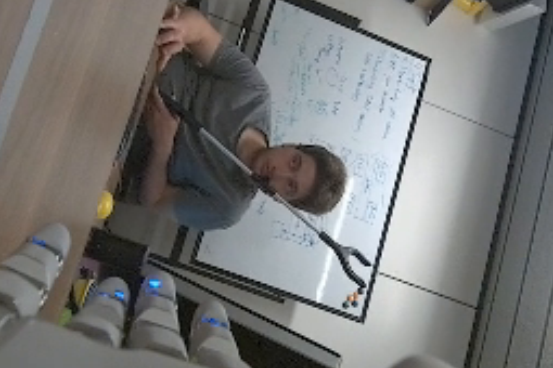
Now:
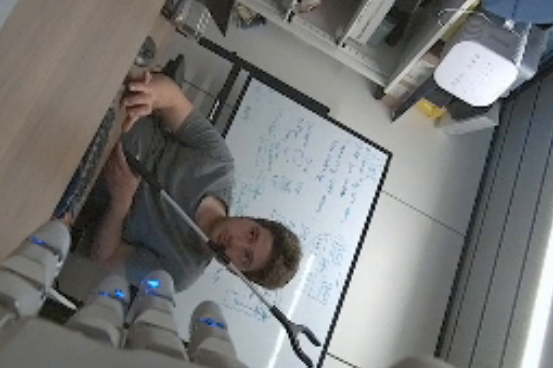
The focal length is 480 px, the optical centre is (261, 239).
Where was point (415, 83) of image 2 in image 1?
out of view
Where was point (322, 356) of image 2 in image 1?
[373, 275]
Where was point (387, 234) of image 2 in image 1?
[430, 145]
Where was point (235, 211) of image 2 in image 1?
[274, 140]
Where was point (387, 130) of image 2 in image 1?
[423, 35]
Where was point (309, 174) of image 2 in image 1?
[344, 93]
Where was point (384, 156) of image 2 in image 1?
[423, 63]
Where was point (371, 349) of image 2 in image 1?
[423, 264]
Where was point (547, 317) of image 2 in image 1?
out of view
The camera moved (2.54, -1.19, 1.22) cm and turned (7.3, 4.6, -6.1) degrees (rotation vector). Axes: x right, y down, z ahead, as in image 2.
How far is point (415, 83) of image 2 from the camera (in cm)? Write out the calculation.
Match in image 1: out of view, so can't triangulate
Estimated depth ≈ 256.0 cm
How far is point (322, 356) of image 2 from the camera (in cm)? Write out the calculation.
Match in image 1: (373, 275)
Lens distortion: small, but non-square pixels can throw off triangulation
Estimated depth ≈ 208.7 cm
